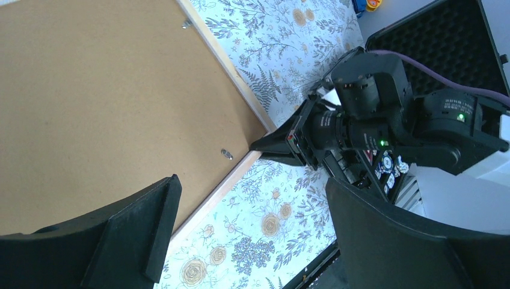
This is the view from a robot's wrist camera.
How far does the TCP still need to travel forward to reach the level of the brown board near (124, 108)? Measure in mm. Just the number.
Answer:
166
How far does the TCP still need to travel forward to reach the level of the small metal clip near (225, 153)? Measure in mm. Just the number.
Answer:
173
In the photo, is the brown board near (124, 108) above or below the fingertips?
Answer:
above
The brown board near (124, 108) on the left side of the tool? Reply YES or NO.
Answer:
YES
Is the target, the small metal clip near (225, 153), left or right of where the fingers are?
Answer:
left
